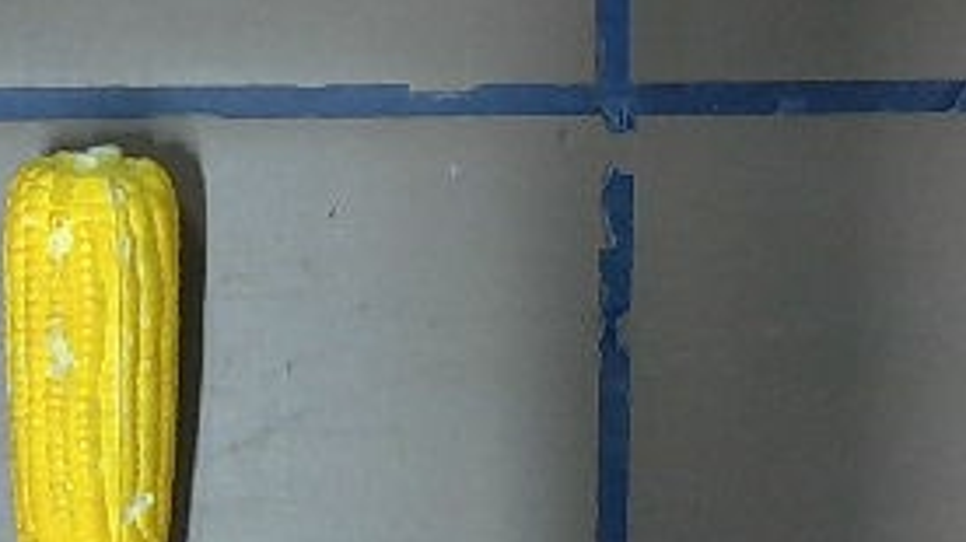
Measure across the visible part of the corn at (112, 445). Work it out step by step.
True size ≈ 4.8 cm
Edges: (12, 445), (173, 445)
Apparent size = 173 - 12 = 161 px
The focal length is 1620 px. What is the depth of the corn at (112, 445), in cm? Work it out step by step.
Depth = focal length * true size / apparent size = 1620 * 4.8 / 161 = 48.3 cm
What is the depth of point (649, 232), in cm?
50.6
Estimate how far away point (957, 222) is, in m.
0.502
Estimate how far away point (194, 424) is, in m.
0.523
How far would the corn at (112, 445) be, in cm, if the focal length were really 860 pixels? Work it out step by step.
Depth = focal length * true size / apparent size = 860 * 4.8 / 161 = 25.6 cm
